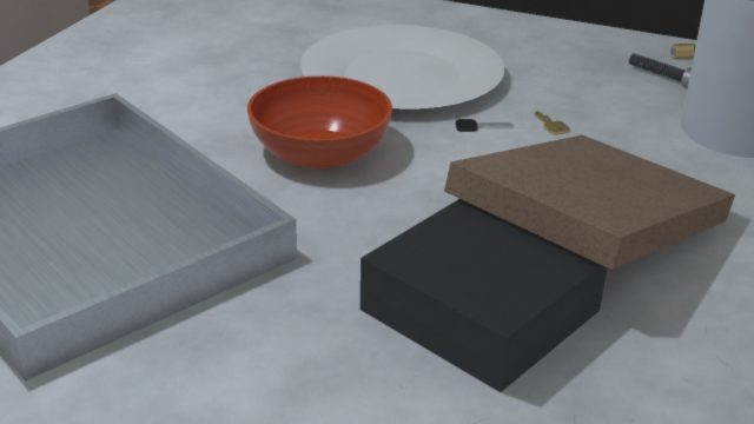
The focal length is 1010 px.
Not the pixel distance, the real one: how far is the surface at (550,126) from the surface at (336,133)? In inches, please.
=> 7.2
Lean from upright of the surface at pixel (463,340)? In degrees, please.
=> 0
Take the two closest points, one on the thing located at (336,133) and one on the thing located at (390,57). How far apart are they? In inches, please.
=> 0.8
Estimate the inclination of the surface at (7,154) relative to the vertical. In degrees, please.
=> 0
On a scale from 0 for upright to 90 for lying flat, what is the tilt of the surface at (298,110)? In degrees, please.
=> 37
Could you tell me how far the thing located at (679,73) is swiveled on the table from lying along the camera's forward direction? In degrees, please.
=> 47
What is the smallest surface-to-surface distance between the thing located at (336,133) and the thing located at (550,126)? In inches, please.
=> 5.6
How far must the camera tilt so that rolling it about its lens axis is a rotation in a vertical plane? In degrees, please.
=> 32
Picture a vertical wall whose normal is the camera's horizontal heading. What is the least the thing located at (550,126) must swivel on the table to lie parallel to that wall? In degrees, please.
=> 66
